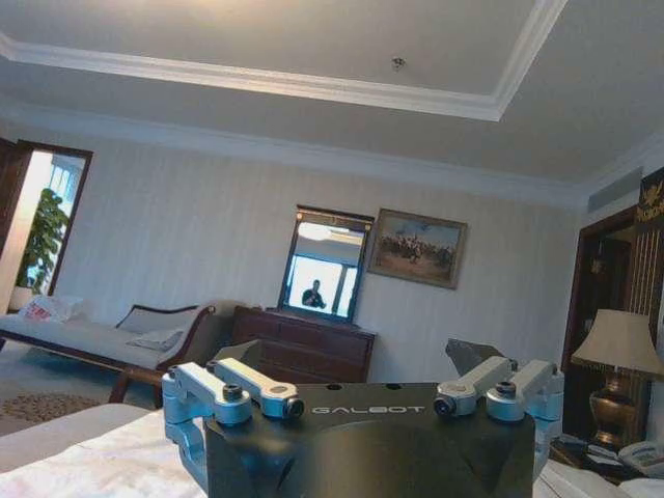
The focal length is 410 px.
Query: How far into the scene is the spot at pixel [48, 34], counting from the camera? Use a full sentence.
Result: In this image, the depth of the spot at pixel [48, 34] is roughly 309cm.
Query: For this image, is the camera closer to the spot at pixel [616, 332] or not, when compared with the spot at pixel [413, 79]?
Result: Yes.
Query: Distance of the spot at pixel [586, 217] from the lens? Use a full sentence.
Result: From the look of it, the spot at pixel [586, 217] is 345cm from the camera.
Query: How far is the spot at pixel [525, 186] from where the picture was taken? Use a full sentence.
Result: The distance from the camera to the spot at pixel [525, 186] comes out to 364cm.
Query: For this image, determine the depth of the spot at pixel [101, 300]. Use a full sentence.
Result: The depth of the spot at pixel [101, 300] is 400cm.
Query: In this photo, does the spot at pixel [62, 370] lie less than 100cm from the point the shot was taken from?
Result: No.
